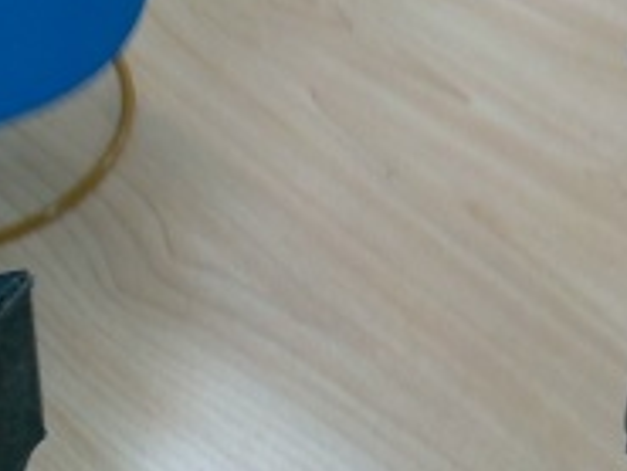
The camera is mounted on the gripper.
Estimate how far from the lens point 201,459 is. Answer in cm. 24.9
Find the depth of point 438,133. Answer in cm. 34.8
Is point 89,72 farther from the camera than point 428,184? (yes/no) no
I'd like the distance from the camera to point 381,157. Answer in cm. 33.6
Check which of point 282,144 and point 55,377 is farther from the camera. point 282,144
